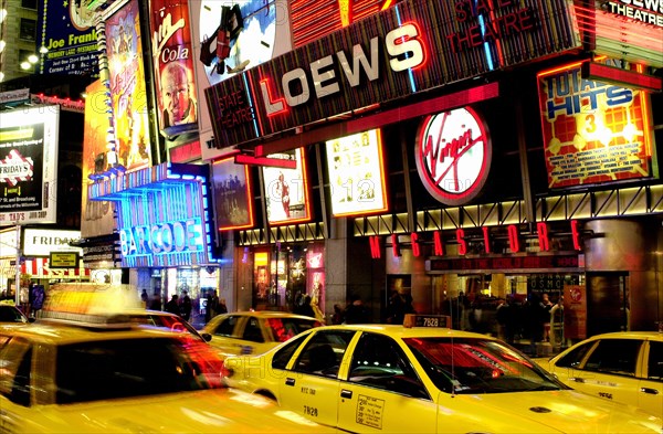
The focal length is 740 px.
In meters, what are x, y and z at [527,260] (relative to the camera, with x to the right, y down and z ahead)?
(5.34, 1.17, 20.23)

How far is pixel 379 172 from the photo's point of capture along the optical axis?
2203 centimetres

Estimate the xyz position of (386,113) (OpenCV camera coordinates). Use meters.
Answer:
(1.35, -2.57, 18.38)

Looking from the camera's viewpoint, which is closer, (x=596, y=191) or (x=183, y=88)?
(x=596, y=191)

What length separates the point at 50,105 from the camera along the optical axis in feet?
133

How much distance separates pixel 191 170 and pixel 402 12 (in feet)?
54.6

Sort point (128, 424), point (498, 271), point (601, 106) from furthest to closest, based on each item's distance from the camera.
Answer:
1. point (498, 271)
2. point (601, 106)
3. point (128, 424)

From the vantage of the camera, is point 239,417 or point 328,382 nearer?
point 239,417

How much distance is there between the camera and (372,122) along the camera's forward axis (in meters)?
18.9

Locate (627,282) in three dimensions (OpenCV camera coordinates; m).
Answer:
(7.39, 1.63, 18.58)

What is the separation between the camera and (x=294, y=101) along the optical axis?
64.3 ft

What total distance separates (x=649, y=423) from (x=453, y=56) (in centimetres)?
1052

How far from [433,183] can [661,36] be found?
920cm

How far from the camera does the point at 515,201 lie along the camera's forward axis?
1956cm

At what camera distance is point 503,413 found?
607cm

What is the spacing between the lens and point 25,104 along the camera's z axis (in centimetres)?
4303

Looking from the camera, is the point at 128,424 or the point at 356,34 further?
the point at 356,34

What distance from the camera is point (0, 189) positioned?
132ft

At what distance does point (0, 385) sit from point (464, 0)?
11315 millimetres

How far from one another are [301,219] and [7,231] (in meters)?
34.3

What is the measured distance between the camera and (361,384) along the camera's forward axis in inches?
291

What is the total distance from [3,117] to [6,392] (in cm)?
3920

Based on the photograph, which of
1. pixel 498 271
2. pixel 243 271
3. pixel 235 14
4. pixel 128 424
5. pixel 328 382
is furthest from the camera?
pixel 243 271
